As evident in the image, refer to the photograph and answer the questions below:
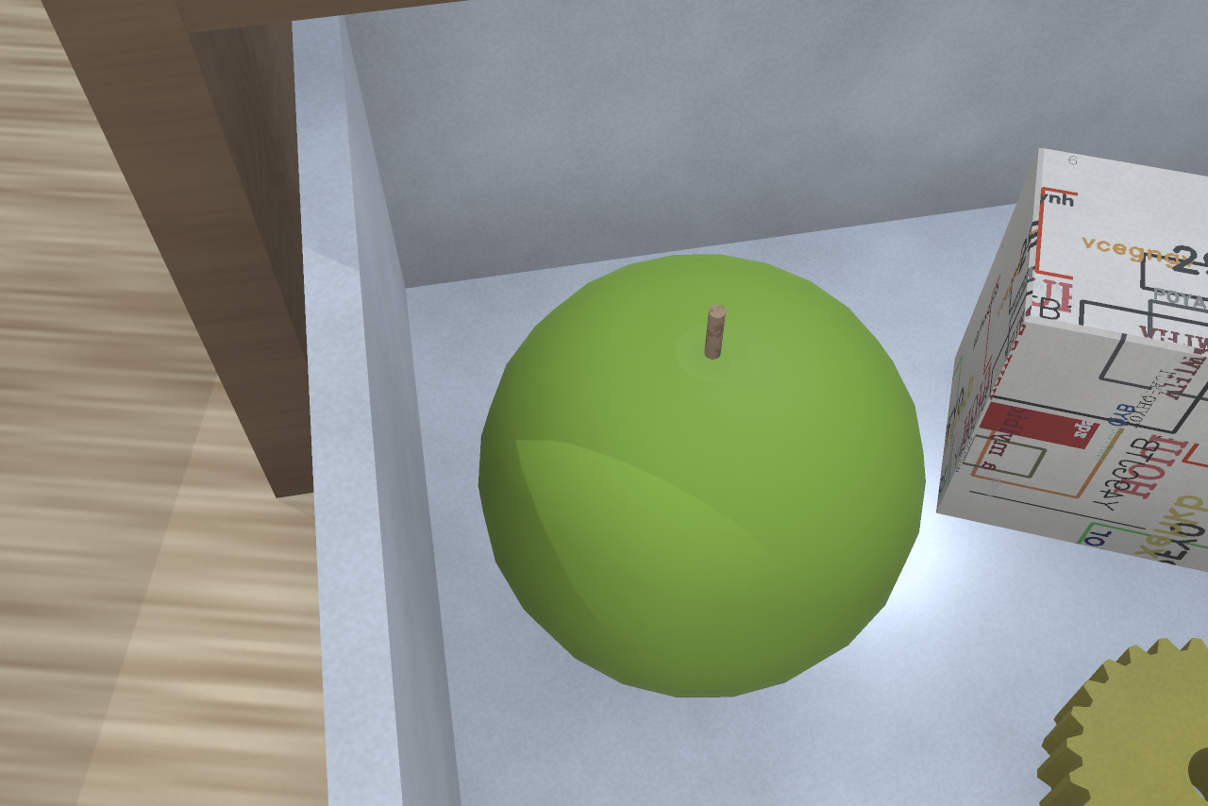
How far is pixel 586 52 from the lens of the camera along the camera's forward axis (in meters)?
0.234

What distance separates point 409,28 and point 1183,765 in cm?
18.8

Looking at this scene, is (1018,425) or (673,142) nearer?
(1018,425)

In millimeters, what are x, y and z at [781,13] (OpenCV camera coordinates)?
(35, -76, 235)

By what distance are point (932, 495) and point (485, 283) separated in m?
0.112

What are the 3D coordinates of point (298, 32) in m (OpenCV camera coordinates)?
(-0.052, -0.063, 0.204)

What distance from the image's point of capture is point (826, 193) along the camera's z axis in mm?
281

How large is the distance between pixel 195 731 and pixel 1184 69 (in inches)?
10.09

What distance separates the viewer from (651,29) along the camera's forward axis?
233mm

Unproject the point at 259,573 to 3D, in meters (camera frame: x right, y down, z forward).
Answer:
(-0.076, 0.037, 0.264)

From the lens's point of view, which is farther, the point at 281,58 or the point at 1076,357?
the point at 281,58

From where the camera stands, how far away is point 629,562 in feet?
0.582

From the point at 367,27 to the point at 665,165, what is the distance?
7.3cm

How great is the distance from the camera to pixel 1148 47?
26.0cm

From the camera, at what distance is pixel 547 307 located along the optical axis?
27.9 centimetres

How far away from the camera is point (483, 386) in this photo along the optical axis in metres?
0.266

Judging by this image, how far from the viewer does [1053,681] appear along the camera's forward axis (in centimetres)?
22.7

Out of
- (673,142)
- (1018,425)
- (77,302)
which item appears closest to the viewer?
(1018,425)

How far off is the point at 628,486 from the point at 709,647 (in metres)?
0.029

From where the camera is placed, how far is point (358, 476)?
155 millimetres

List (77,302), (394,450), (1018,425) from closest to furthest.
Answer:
(394,450) < (1018,425) < (77,302)

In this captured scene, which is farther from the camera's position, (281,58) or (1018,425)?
(281,58)

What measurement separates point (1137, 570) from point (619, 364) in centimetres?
12.5
